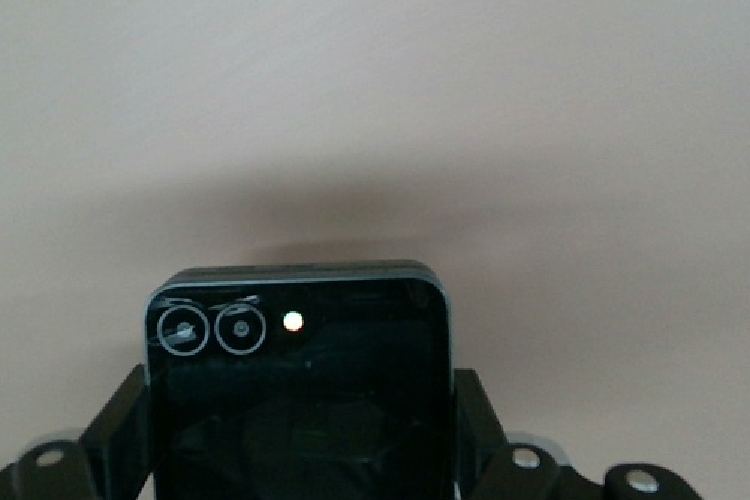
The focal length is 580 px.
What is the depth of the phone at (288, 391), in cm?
14.0
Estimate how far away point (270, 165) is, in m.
0.216
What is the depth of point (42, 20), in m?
0.204
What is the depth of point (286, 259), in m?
0.221
